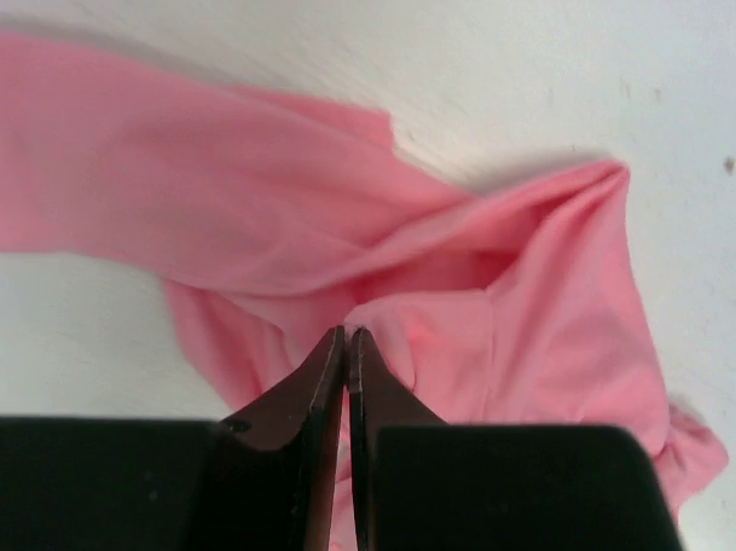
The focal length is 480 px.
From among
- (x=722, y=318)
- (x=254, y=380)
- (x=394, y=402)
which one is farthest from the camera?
(x=722, y=318)

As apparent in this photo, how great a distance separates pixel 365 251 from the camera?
0.195 m

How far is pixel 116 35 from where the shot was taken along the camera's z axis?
180mm

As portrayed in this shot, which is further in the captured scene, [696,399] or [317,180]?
[696,399]

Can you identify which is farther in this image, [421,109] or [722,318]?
[722,318]

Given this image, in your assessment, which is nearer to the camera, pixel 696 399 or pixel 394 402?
pixel 394 402

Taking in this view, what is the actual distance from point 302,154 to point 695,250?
206mm

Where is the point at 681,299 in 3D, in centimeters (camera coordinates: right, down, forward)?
(16.7, 1.3, 25.0)

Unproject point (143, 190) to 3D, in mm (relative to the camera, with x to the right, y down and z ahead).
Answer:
(-86, -32, 180)

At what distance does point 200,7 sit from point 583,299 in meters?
0.195

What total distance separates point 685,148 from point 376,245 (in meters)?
0.159

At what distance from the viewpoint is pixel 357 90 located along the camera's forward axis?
0.649 ft

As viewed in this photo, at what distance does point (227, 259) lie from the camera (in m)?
0.188

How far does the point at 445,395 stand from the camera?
0.659ft

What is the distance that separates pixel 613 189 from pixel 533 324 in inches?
2.75

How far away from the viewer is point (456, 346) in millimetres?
198

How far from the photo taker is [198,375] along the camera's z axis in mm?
223

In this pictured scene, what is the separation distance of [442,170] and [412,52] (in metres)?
0.050

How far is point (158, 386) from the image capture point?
0.727 ft

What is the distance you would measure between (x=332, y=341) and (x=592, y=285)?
0.437 feet

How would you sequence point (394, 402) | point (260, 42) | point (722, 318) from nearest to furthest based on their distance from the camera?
point (394, 402)
point (260, 42)
point (722, 318)

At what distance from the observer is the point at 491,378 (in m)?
0.204

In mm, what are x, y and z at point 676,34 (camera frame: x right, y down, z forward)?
(137, -107, 210)
